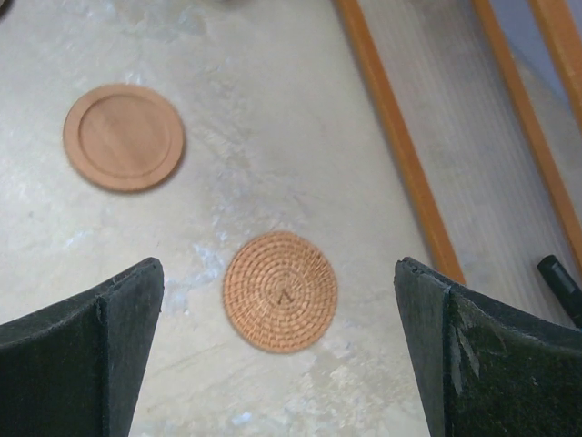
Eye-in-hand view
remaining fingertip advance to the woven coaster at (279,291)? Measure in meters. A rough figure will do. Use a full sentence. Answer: The axial distance from the jaws to the woven coaster at (279,291) is 0.08 m.
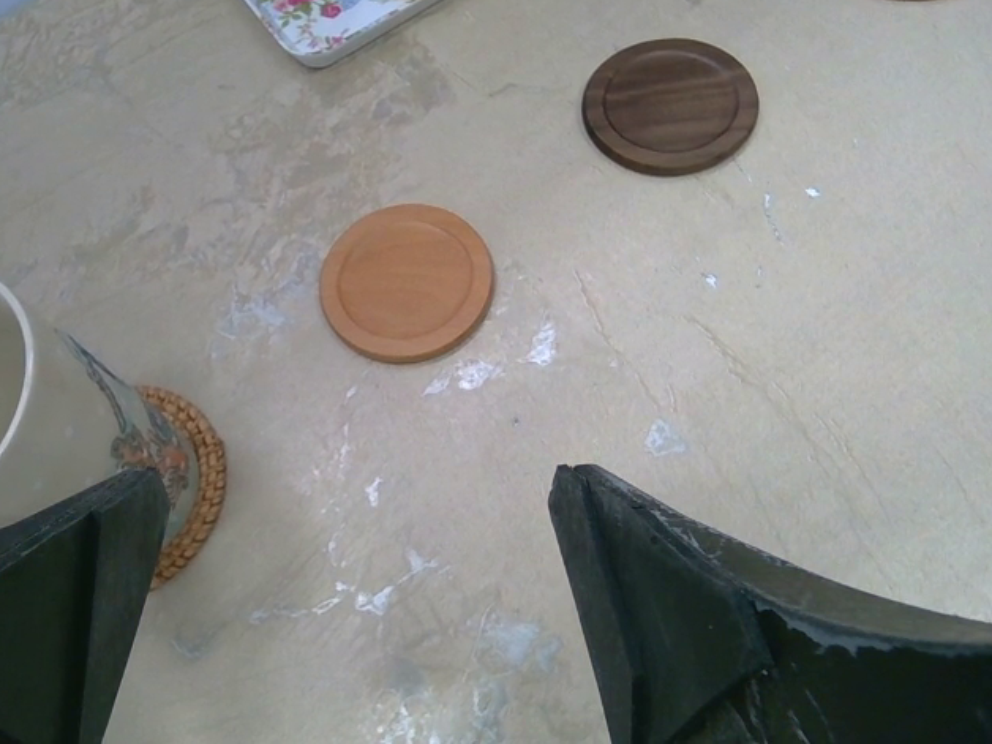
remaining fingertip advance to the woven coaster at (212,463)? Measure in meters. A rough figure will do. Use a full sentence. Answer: The axial distance from the jaws to the woven coaster at (212,463) is 0.11 m.
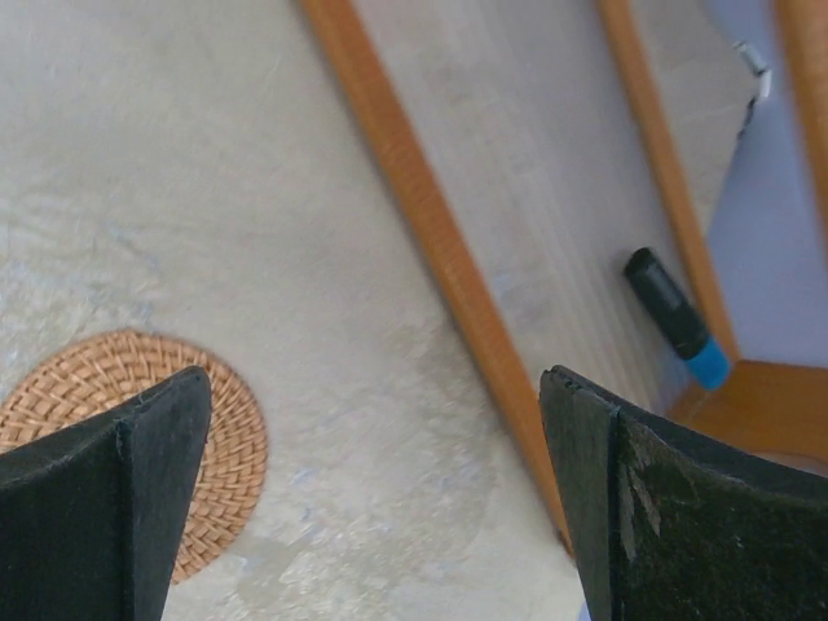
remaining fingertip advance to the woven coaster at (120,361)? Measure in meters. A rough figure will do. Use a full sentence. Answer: The axial distance from the jaws to the woven coaster at (120,361) is 0.03 m.
